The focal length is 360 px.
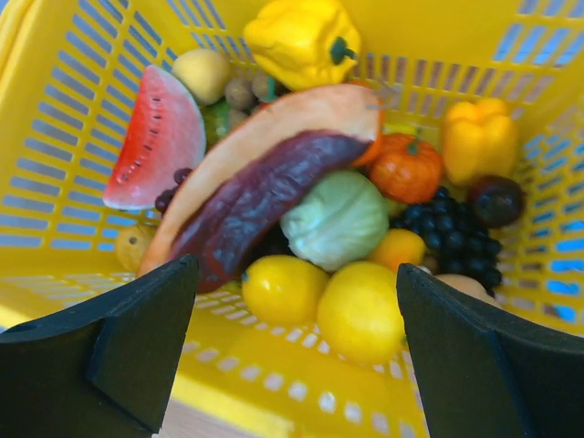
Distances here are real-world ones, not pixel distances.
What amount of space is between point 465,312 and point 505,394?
0.92 inches

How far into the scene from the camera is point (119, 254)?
35.7 centimetres

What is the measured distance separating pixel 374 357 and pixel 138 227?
258 mm

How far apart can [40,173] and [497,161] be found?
40.7 cm

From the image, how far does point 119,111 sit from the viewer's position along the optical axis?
1.173 ft

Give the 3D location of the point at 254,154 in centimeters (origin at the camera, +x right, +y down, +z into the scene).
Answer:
(-3.5, -5.4, 28.3)

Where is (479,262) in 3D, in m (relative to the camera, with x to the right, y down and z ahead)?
(0.174, 0.038, 0.339)

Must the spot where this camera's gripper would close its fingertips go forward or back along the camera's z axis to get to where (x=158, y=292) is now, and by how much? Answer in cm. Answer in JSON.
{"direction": "back", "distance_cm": 4.1}

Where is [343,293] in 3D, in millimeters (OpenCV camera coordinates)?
(35, 55, 274)

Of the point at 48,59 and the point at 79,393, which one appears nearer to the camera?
the point at 79,393

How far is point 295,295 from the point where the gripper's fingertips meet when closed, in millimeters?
158

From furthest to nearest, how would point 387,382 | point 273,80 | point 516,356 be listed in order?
point 273,80
point 387,382
point 516,356

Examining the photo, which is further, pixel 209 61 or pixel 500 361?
pixel 209 61

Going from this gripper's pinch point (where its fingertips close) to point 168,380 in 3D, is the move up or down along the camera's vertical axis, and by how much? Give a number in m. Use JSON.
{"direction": "down", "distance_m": 0.035}

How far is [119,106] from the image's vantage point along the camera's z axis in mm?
356

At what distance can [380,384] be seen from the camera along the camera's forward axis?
0.248 m

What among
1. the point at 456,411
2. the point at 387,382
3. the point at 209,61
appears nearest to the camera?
the point at 456,411

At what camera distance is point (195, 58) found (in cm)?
38.6

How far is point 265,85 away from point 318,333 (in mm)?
227

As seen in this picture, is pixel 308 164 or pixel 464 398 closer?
pixel 464 398

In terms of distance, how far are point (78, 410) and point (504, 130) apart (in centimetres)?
35.4

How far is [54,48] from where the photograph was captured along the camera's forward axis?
0.291 meters

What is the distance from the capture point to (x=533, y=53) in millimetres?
280

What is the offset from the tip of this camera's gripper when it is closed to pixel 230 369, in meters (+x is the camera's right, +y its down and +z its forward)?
(-0.041, 0.072, 0.069)

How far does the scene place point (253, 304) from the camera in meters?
0.302

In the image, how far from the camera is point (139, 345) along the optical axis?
96 mm

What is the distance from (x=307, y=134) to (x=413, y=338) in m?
0.188
